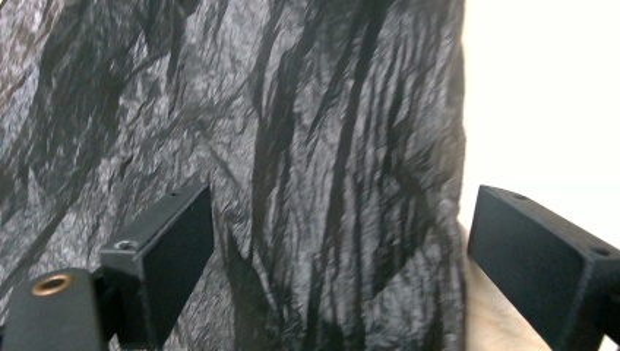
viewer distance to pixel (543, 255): 2.8 inches
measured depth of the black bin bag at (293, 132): 5.3 inches
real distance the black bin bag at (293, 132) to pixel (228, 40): 2.5 inches
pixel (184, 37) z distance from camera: 6.4 inches
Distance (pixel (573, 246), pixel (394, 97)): 3.1 inches
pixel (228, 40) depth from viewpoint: 6.1 inches
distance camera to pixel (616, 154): 4.2 inches
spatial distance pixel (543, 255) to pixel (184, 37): 6.8 inches
